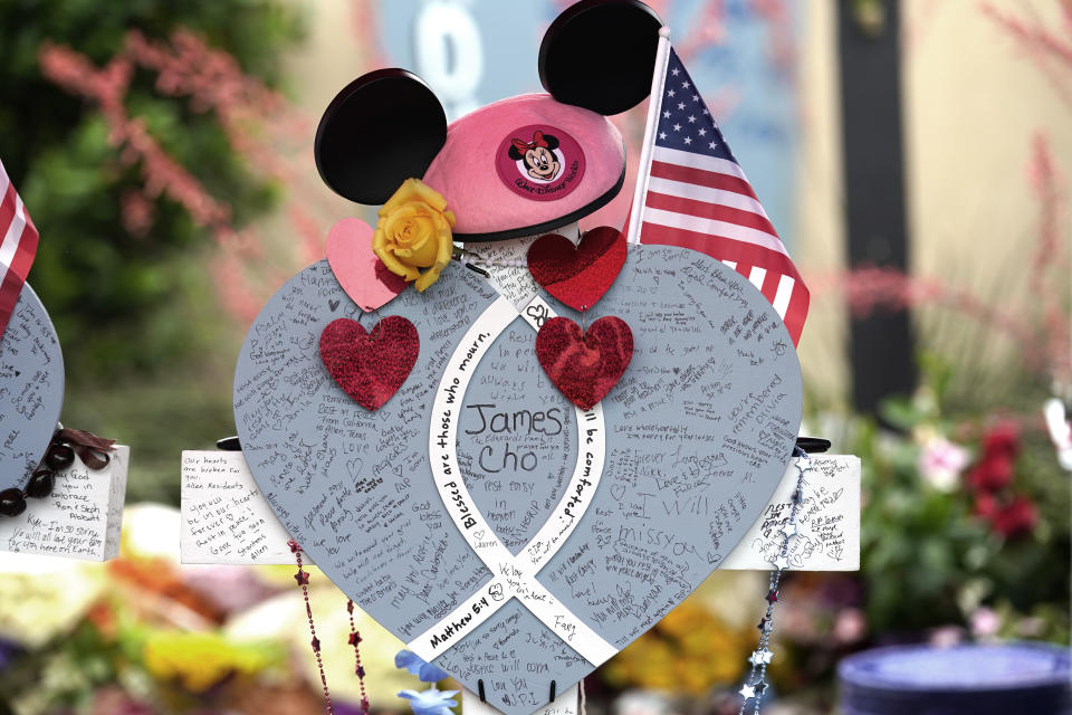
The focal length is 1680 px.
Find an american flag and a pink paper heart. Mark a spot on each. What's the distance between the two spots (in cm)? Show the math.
American flag: at (711, 199), depth ≈ 147.3 cm
Pink paper heart: at (361, 266), depth ≈ 141.1 cm
Difference in the image plane ≈ 30.7 cm
Depth difference = 147.3 - 141.1 = 6.2 cm
Straight-line distance = √(difference in the image plane² + depth difference²) = √(30.7² + 6.2²) = 31.3 cm
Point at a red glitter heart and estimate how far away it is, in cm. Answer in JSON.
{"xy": [370, 358], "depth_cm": 139.7}
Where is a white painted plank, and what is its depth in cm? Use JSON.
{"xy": [265, 540], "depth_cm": 141.7}
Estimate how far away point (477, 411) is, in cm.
140.9
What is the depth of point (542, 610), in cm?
139.8
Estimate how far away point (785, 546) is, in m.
1.420
